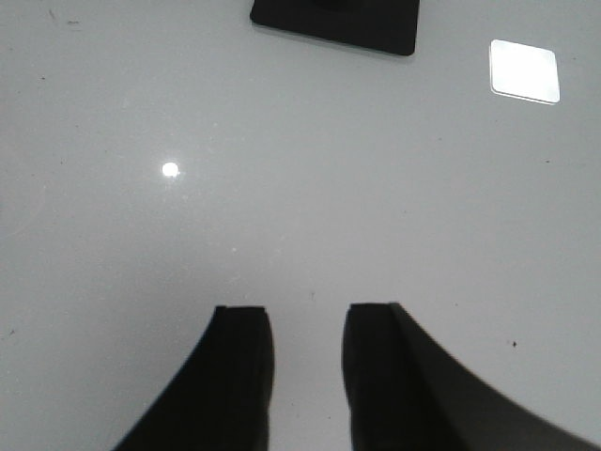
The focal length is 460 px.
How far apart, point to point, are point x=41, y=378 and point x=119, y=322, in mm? 55
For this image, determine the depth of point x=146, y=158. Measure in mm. 373
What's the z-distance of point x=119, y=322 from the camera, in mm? 314
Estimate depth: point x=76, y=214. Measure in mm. 346
